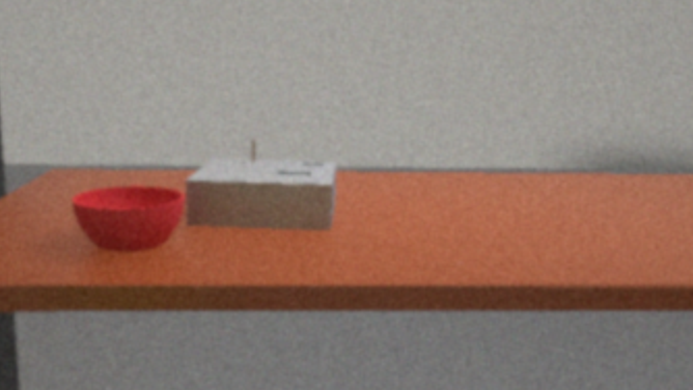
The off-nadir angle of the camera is 78°.
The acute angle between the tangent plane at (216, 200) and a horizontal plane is 90°.
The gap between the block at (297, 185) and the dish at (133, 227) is 36 mm.
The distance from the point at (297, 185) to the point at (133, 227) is 232 mm.
